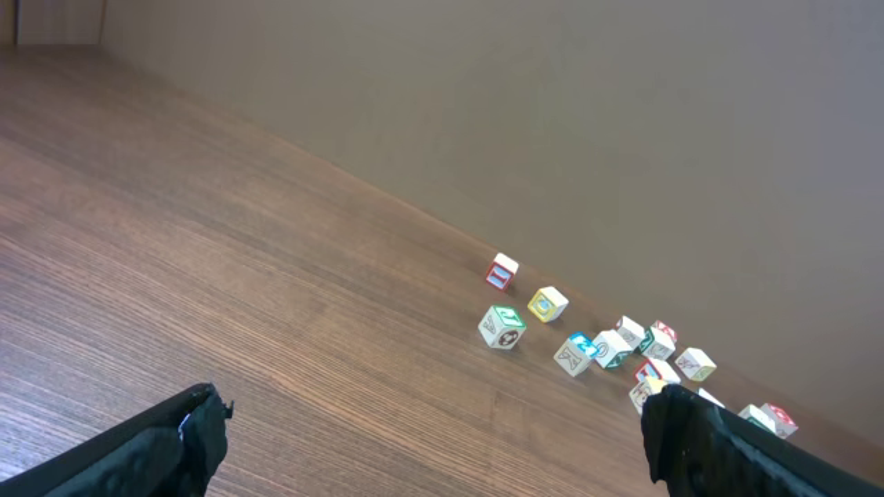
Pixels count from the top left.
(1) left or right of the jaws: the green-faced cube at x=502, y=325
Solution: The green-faced cube at x=502, y=325? right.
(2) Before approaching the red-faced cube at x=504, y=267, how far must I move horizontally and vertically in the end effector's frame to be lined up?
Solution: The alignment correction needed for the red-faced cube at x=504, y=267 in the gripper's frame is 73 millimetres right and 181 millimetres down.
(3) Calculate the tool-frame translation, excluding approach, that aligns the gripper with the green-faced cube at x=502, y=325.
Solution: Move the gripper 56 millimetres right and 181 millimetres down.
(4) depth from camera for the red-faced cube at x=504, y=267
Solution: 532 millimetres or so.
